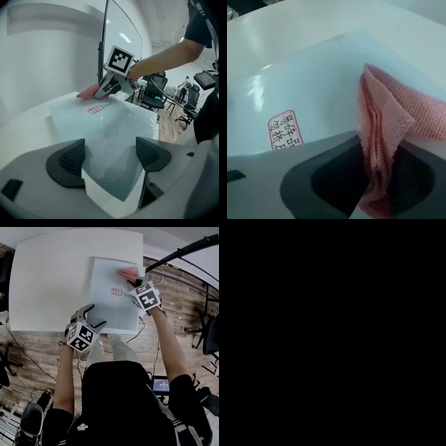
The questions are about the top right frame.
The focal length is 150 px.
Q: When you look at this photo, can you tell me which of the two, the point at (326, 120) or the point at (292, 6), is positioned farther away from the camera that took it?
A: the point at (292, 6)
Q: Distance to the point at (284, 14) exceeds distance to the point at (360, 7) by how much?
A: 6.0 cm
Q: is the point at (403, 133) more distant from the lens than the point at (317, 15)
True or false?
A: false
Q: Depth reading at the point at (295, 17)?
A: 41.8 cm
